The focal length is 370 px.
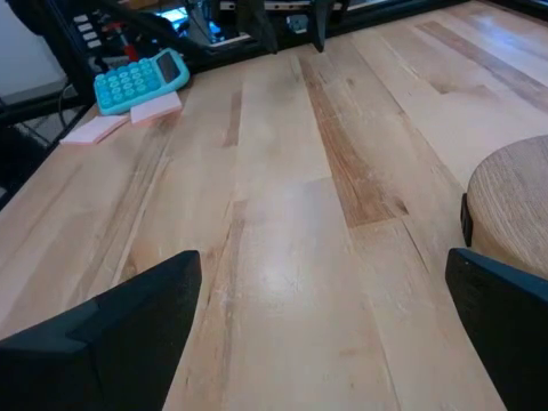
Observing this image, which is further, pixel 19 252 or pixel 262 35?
pixel 262 35

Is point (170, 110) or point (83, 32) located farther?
point (83, 32)

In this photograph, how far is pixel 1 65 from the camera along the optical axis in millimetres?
773

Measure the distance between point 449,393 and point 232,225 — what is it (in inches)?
8.08

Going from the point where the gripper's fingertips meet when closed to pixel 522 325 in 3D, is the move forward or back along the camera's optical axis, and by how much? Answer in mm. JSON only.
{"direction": "back", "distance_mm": 36}

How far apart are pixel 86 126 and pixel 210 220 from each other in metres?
0.409

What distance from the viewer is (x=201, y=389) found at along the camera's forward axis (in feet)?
0.703

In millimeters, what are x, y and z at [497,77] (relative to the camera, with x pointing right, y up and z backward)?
(254, 146, -400)

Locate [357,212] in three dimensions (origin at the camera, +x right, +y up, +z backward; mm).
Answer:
(67, -6, -291)

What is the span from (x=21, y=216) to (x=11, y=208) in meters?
0.035

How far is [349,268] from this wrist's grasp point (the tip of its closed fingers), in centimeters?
14.9

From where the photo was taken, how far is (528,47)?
44.0 cm

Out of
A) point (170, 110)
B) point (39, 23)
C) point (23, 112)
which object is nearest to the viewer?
point (170, 110)

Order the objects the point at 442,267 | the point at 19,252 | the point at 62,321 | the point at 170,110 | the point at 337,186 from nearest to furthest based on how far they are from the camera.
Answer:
1. the point at 62,321
2. the point at 442,267
3. the point at 337,186
4. the point at 19,252
5. the point at 170,110

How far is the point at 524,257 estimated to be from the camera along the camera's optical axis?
0.576ft

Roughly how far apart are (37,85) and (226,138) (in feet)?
1.887

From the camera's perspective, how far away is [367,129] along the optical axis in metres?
0.385

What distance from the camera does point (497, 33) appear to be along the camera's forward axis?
0.499m

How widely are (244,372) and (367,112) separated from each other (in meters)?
0.310

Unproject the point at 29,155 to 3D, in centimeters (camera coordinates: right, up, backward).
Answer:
(-43.5, 8.9, -68.7)

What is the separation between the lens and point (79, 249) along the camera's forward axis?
35.8 centimetres

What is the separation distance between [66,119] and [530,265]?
79.7 cm

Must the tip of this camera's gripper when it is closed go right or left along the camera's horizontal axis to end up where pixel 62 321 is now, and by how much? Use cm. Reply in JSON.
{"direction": "left", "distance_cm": 5.6}

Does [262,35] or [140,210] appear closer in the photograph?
[140,210]

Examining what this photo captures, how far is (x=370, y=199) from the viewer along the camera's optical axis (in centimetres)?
29.9

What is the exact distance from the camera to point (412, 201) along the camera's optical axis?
28.4cm

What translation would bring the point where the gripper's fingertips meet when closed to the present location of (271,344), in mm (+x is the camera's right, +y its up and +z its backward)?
(-20, -65, -115)
